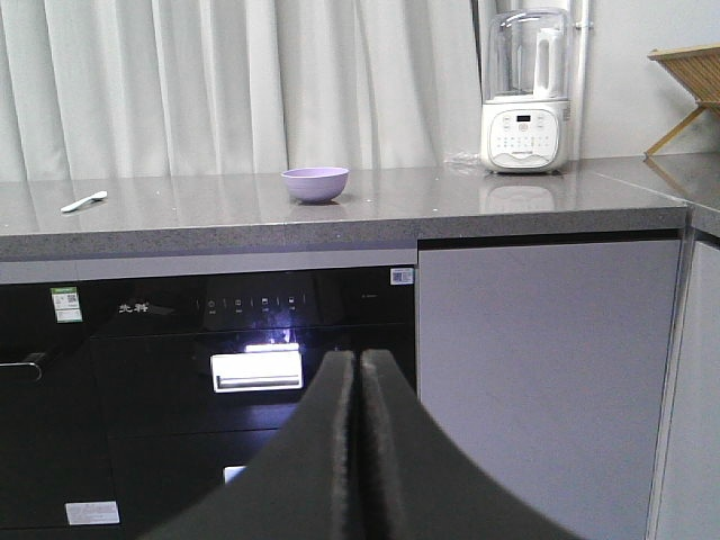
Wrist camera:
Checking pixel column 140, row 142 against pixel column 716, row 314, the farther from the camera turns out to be pixel column 140, row 142.
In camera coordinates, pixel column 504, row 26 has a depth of one hundred thirty-six centimetres.
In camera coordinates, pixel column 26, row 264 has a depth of ninety-five centimetres.
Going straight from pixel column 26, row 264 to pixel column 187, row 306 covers twenty-eight centimetres.
